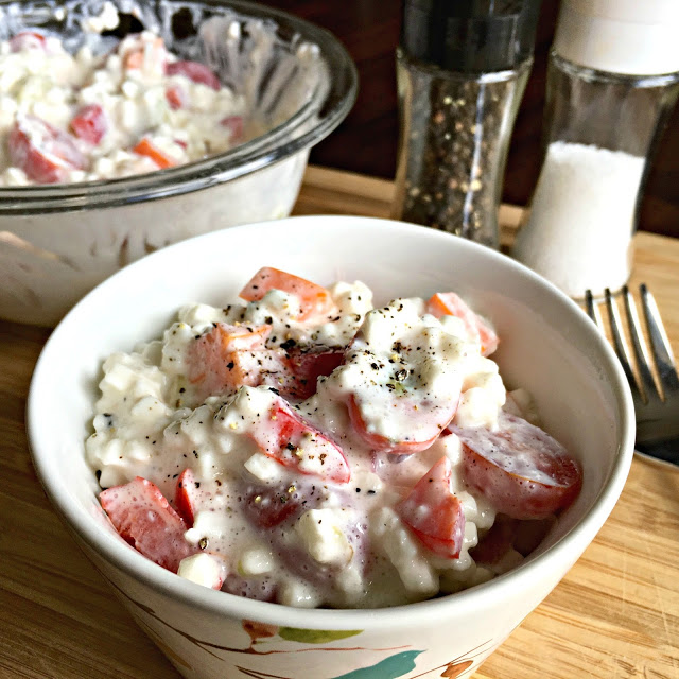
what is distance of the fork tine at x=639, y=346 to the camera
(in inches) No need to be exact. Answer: 14
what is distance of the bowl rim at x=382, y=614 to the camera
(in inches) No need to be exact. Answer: 9
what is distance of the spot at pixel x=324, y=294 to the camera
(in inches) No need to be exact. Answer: 12
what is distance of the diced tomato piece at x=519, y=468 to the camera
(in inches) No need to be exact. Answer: 10
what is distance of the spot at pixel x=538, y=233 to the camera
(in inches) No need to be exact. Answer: 15
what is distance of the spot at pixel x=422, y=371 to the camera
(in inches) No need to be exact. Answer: 11
